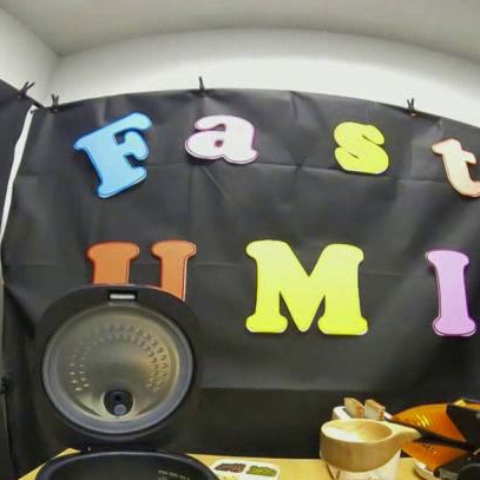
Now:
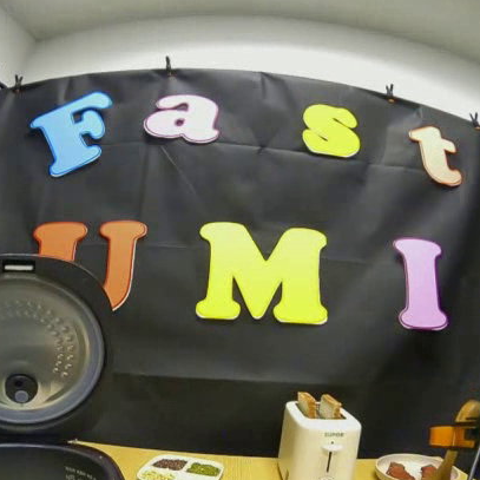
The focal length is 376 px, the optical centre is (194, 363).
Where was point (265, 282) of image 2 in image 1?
[309, 296]
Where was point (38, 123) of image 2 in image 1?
[81, 144]
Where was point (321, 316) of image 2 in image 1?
[362, 327]
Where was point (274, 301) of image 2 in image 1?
[318, 314]
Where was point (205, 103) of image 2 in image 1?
[242, 123]
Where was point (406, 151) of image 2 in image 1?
[430, 165]
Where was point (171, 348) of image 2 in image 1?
[225, 361]
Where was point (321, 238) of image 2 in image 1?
[358, 253]
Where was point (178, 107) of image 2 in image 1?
[216, 128]
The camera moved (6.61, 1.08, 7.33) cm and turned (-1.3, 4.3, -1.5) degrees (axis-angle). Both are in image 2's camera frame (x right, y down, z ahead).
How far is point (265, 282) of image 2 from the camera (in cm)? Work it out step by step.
Match in image 1: (309, 296)
Lens distortion: too large to triangulate
Estimated depth ≈ 89.6 cm
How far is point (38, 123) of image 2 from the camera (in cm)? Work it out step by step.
Match in image 1: (81, 144)
Lens distortion: too large to triangulate
Estimated depth ≈ 87.2 cm
